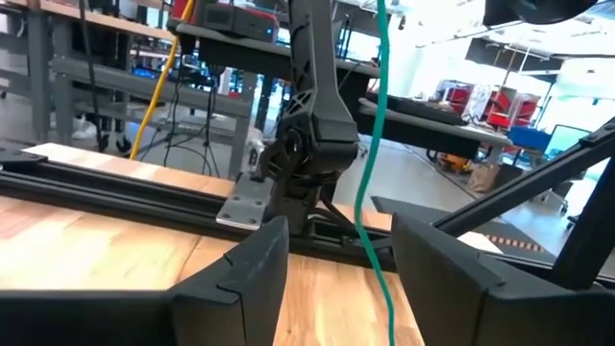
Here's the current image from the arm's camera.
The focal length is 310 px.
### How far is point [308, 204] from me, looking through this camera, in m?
0.354 m

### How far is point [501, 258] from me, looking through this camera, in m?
0.429 m

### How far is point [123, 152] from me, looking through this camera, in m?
2.513 m

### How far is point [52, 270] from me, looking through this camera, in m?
0.255 m

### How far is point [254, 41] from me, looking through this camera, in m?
0.654 m

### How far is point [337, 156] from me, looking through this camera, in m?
0.328 m

